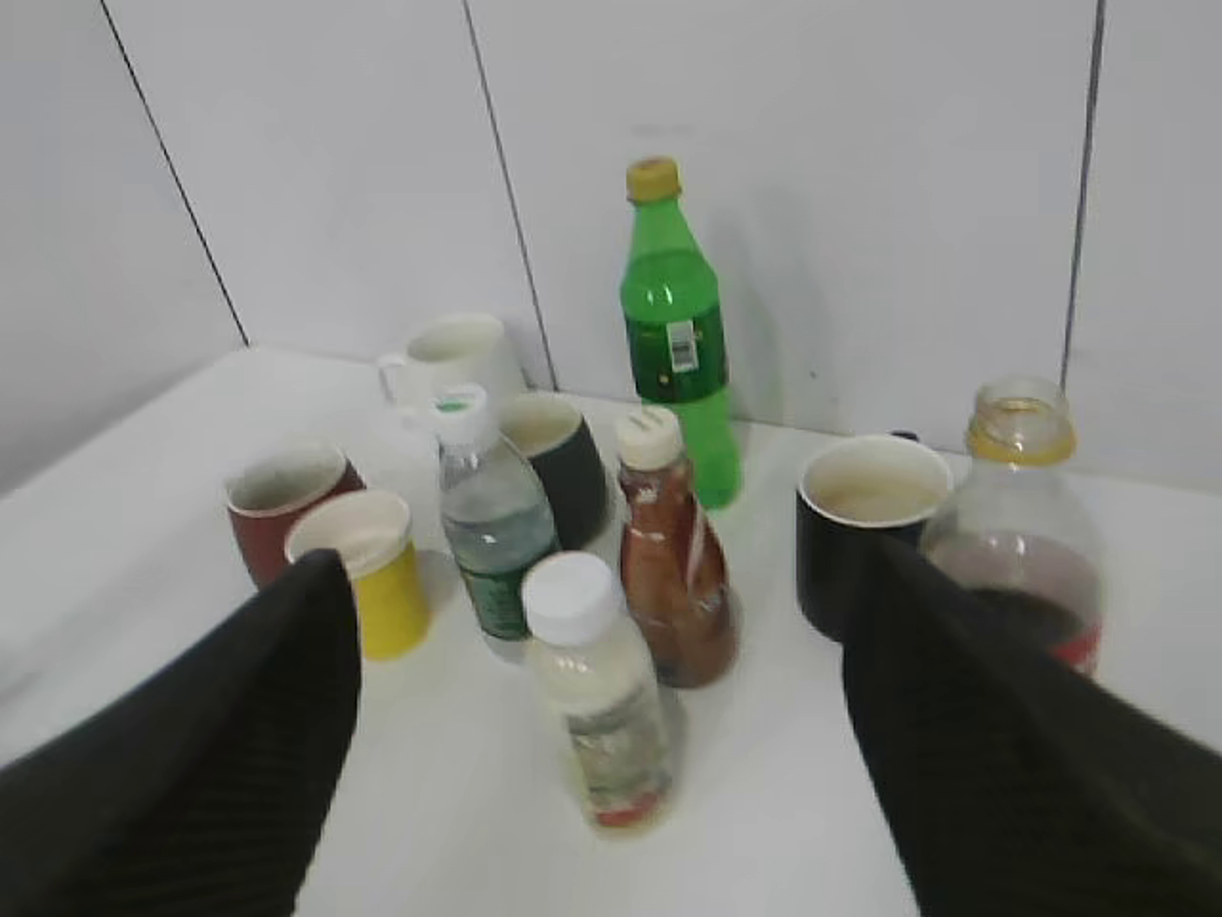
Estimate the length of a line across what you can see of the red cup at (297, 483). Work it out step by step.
Actual size ~ 8.2 cm
Opposite edges: (238, 543), (334, 447)
Size in pixels = sqrt((334 - 238)**2 + (543 - 447)**2) = 136 px
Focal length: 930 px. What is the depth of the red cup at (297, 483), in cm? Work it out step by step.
Distance = focal length * actual size / size in pixels = 930 * 8.2 / 136 = 56.1 cm
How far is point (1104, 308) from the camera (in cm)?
53.2
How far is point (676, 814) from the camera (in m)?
0.43
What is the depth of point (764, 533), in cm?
58.0
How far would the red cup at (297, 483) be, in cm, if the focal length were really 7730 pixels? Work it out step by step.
Distance = focal length * actual size / size in pixels = 7730 * 8.2 / 136 = 466.1 cm
